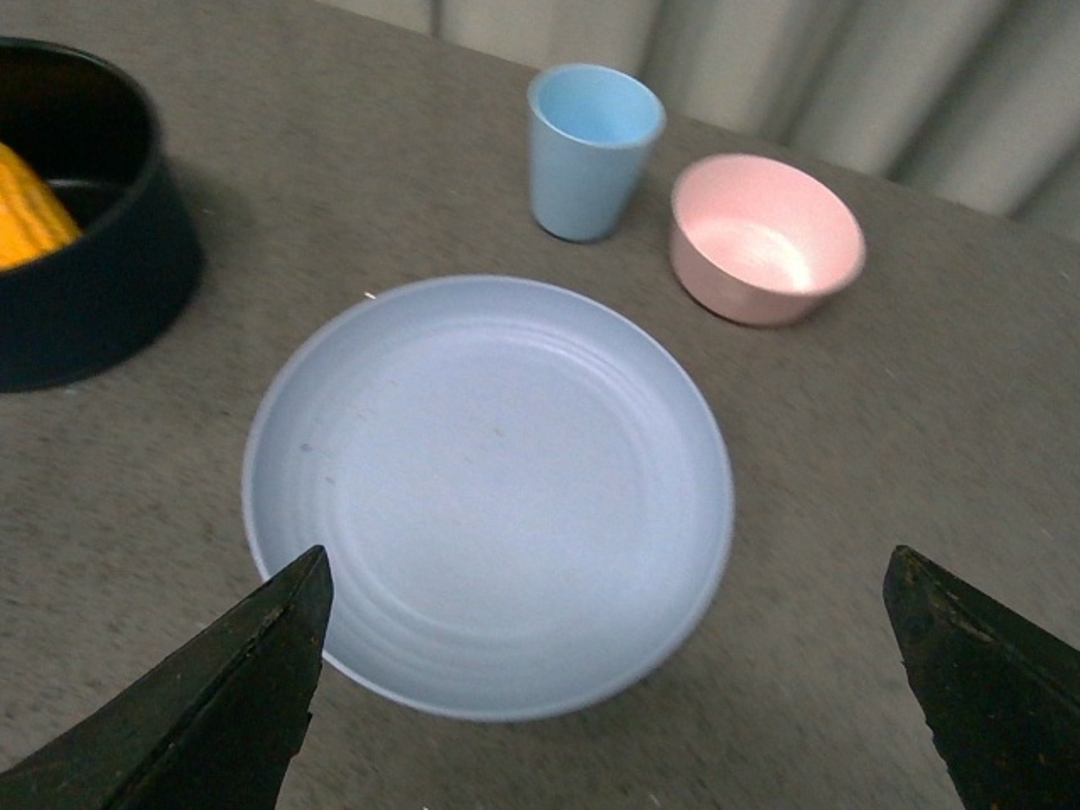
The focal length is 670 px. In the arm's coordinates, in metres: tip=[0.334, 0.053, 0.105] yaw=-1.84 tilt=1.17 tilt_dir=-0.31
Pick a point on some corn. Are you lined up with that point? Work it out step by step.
Corn: at (39, 226)
Going straight down, the gripper lands at: (499, 776)
Offset right in the image ≈ -0.240 m
Offset up in the image ≈ 0.221 m
Image right, in the arm's axes = (cos(yaw), sin(yaw)) = (cos(-1.84), sin(-1.84)) = (-0.266, -0.964)
Image up, in the arm's axes = (-sin(yaw), cos(yaw)) = (0.964, -0.266)
Move = offset right × image right + offset up × image up = -0.240 × (-0.266, -0.964) + 0.221 × (0.964, -0.266) = (0.277, 0.173) m
Goal = tip + move = (0.334, 0.053) + (0.277, 0.173) = (0.611, 0.226) m
Distance to move = √(0.277² + 0.173²) = 0.327 m
Lined up (within 0.02 m)? 0.327 ≥ 0.02, so no
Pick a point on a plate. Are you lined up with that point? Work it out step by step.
Plate: at (503, 464)
Going straight down, the gripper lands at: (499, 776)
Offset right in the image ≈ -0.006 m
Offset up in the image ≈ 0.133 m
Image right, in the arm's axes = (cos(yaw), sin(yaw)) = (cos(-1.84), sin(-1.84)) = (-0.266, -0.964)
Image up, in the arm's axes = (-sin(yaw), cos(yaw)) = (0.964, -0.266)
Move = offset right × image right + offset up × image up = -0.006 × (-0.266, -0.964) + 0.133 × (0.964, -0.266) = (0.130, -0.030) m
Goal = tip + move = (0.334, 0.053) + (0.130, -0.030) = (0.464, 0.023) m
Distance to move = √(0.130² + (-0.030)²) = 0.133 m
Lined up (within 0.02 m)? 0.133 ≥ 0.02, so no
